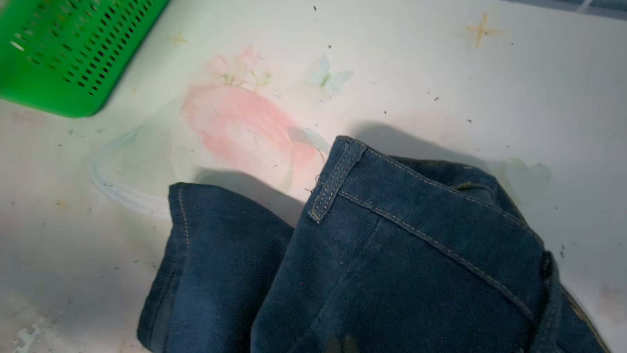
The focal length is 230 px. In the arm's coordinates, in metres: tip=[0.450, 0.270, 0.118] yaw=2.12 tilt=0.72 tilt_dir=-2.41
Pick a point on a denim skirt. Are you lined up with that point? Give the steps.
Denim skirt: at (397, 283)
Where the gripper would land if lowered straight down: (357, 306)
Error right in the image ≈ 0.029 m
Error up in the image ≈ 0.020 m
Image right, in the arm's axes = (cos(yaw), sin(yaw)) = (cos(2.12), sin(2.12)) = (-0.522, 0.853)
Image up, in the arm's axes = (-sin(yaw), cos(yaw)) = (-0.853, -0.522)
Move = error right · image right + error up · image up = 0.029 · (-0.522, 0.853) + 0.020 · (-0.853, -0.522) = (-0.032, 0.014) m
Goal = tip + move = (0.450, 0.270) + (-0.032, 0.014) = (0.418, 0.284) m
Length of the move = √((-0.032)² + 0.014²) = 0.035 m
Lined up (within 0.02 m)? 0.035 ≥ 0.02, so no
